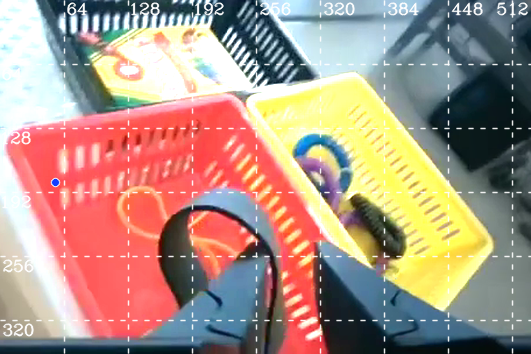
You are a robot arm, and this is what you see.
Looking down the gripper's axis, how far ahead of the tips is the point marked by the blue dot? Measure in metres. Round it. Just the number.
0.07

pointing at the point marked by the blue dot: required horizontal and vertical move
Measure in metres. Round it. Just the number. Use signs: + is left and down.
0.10, 0.00

